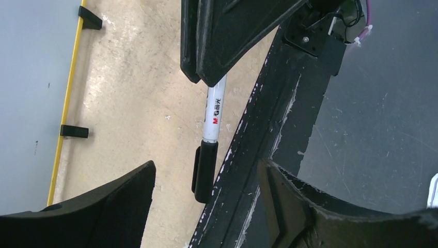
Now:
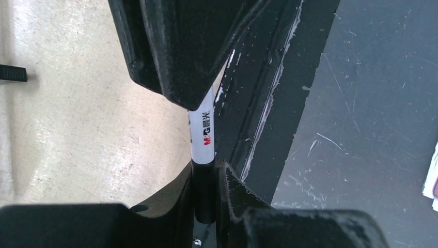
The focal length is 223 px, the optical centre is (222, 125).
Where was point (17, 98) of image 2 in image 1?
[76, 149]
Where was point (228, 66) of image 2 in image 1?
[236, 133]
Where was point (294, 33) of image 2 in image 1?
[290, 109]
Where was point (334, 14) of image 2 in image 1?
[323, 95]
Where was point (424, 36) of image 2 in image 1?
[401, 114]
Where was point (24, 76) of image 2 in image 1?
[86, 134]
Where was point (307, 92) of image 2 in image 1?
[302, 156]
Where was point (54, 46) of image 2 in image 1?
[109, 113]
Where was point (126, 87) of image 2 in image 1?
[156, 145]
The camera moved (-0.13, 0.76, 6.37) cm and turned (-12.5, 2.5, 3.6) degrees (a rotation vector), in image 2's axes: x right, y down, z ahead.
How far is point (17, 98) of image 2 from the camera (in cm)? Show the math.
Same point in image 1: (76, 149)
Lens distortion: small
Corrected for the turn = (76, 149) rotated by (12.5, -2.5, -3.6) degrees = (63, 110)
Shift in x = 63 − 17 = 46 px
Pixels from centre = 63 − 222 = -159 px
Depth = (focal length × move right − pixels from centre × move ahead) / shift = (223 × (-0.13) − (-159) × 6.37) / 46 = (-28.99 − (-1012.83)) / 46 = 983.84 / 46 = 21.4 cm
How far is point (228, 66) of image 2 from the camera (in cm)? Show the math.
Same point in image 1: (236, 133)
Lens distortion: small
Corrected for the turn = (236, 133) rotated by (12.5, -2.5, -3.6) degrees = (225, 83)
Shift in y = 83 − 66 = 17 px
Pixels from centre = 83 − 125 = -42 px
Depth = (focal length × move down − pixels from centre × move ahead) / shift = (223 × 0.76 − (-42) × 6.37) / 17 = (169.48 − (-267.54)) / 17 = 437.02 / 17 = 25.7 cm
